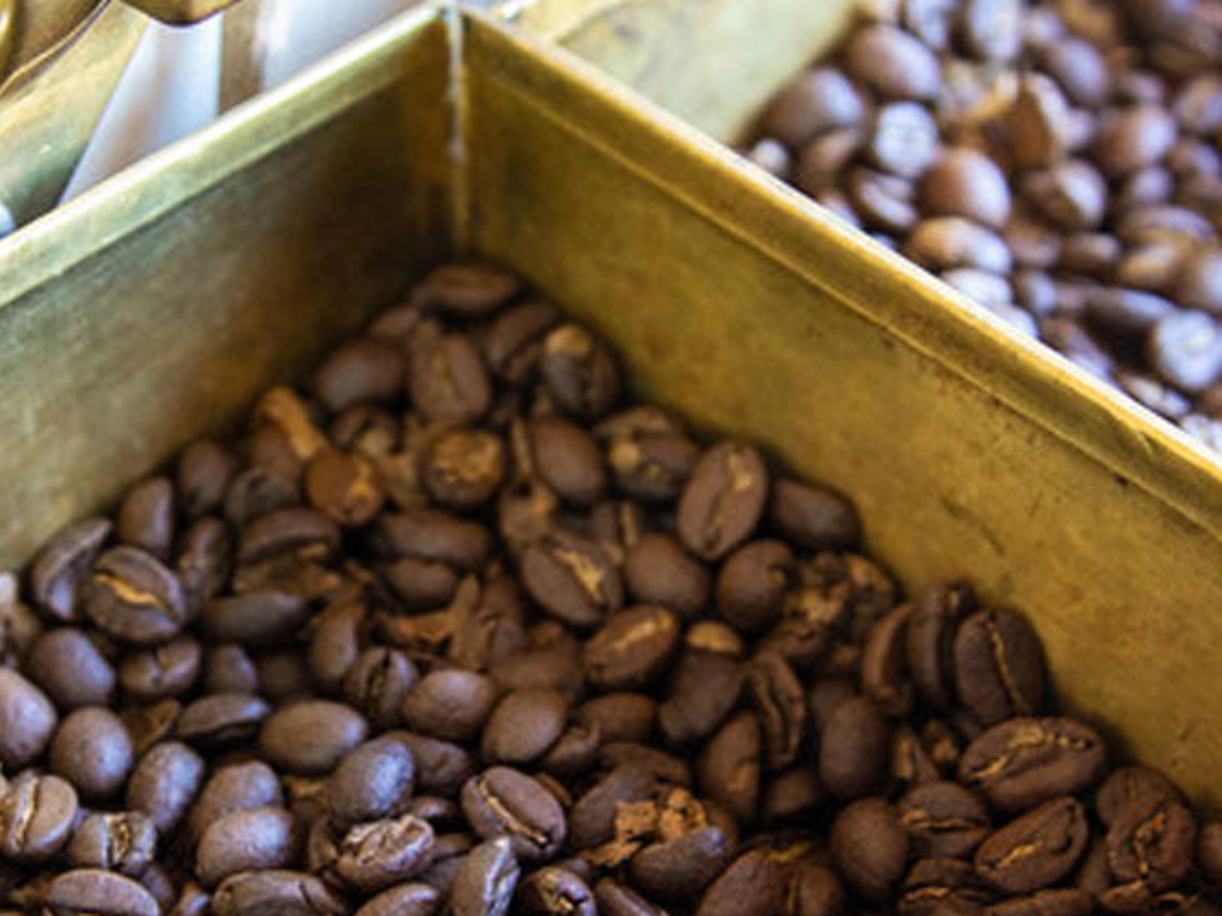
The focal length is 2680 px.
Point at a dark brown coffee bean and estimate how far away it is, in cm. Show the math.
Pixel: (1032, 762)
Edge pixels: (958, 773), (1105, 752)
Size in the image = √((1105 - 958)² + (773 - 752)²) = 148 px
True size ≈ 1.2 cm
Depth = focal length · true size / size in the image = 2680 · 1.2 / 148 = 21.7 cm
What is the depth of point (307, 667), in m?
0.24
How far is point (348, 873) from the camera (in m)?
0.21
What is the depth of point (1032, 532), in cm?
22.3
